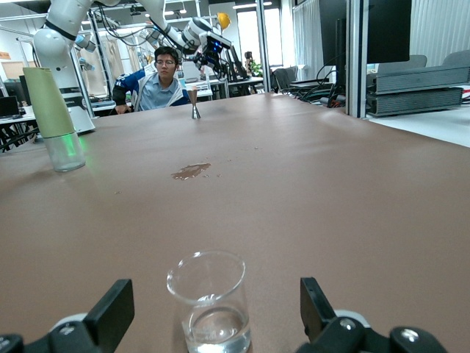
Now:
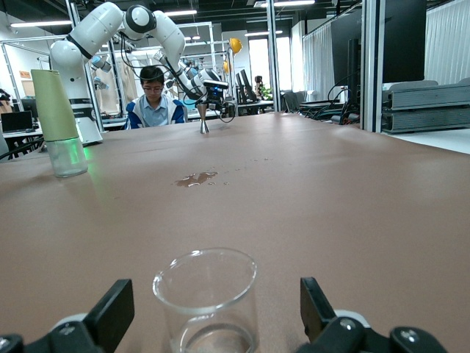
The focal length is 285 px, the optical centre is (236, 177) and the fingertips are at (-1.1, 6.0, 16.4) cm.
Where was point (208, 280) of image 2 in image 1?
[209, 276]
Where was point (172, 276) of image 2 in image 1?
[180, 274]
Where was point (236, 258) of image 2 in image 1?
[230, 258]
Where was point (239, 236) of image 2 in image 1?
[233, 229]
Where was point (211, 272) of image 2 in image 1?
[211, 269]
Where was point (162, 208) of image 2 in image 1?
[161, 203]
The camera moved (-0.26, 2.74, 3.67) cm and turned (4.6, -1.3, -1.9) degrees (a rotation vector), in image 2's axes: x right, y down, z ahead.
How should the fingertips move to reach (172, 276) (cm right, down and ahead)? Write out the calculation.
Same point in image 1: (180, 274)
Lens distortion: small
Corrected for the turn = (180, 274) rotated by (-4.6, 1.3, 1.9) degrees = (181, 298)
Parallax in y = 298 − 276 = 22 px
Pixels from centre = 298 − 177 = 121 px
Depth = (focal length × move down − pixels from centre × move ahead) ÷ parallax = (285 × 2.74 − 121 × 3.67) ÷ 22 = (780.9 − 444.07) ÷ 22 = 336.83 ÷ 22 = 15.3 cm
Right of the camera = (x − centre x) × depth ÷ focal length = (172 − 236) × 15.3 ÷ 285 = -3.4 cm
Down from the camera = (y − centre y) × depth ÷ focal length = (276 − 177) × 15.3 ÷ 285 = 5.3 cm
Offset = (right, down, depth) − fingertips = (-3.4, 5.3, 15.3) − (-1.1, 6.0, 16.4) = (-2.3, -0.7, -1.1) cm
Between the fingers? maybe
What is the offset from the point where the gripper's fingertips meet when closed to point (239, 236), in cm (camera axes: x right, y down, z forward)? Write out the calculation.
Same point in image 1: (233, 229)
Lens distortion: small
Corrected for the turn = (233, 229) rotated by (-4.6, 1.3, 1.9) degrees = (237, 253)
Parallax in y = 253 − 236 = 17 px
Pixels from centre = 253 − 177 = 76 px
Depth = (focal length × move down − pixels from centre × move ahead) ÷ parallax = (285 × 2.74 − 76 × 3.67) ÷ 17 = (780.9 − 278.92) ÷ 17 = 501.98 ÷ 17 = 29.5 cm
Right of the camera = (x − centre x) × depth ÷ focal length = (239 − 236) × 29.5 ÷ 285 = 0.3 cm
Down from the camera = (y − centre y) × depth ÷ focal length = (236 − 177) × 29.5 ÷ 285 = 6.1 cm
Offset = (right, down, depth) − fingertips = (0.3, 6.1, 29.5) − (-1.1, 6.0, 16.4) = (1.4, 0.1, 13.1) cm
Between the fingers? no
